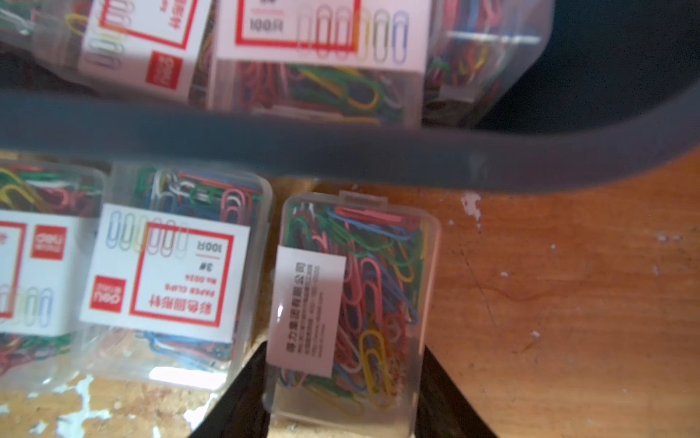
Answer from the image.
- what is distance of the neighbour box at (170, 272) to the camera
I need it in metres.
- 0.080 metres
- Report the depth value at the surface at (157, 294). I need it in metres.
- 0.079 metres
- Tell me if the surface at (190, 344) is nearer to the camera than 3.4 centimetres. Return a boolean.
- false
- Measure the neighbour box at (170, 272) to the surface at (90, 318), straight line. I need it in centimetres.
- 2.8 centimetres
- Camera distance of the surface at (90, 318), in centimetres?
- 7.8 centimetres
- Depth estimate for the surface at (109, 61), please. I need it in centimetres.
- 7.9 centimetres
